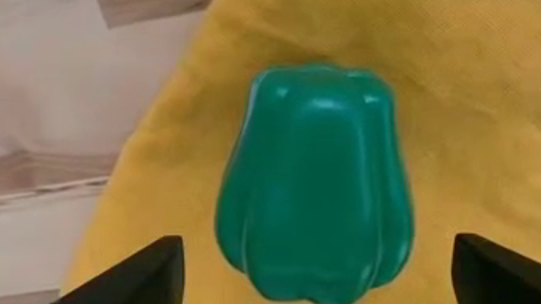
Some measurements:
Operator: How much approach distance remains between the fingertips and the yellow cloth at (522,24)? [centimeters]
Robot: Around 2.8cm to go.
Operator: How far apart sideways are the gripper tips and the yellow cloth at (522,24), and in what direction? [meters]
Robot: Probably 0.047m right.
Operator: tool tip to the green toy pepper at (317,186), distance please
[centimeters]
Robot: It's 1.5cm.
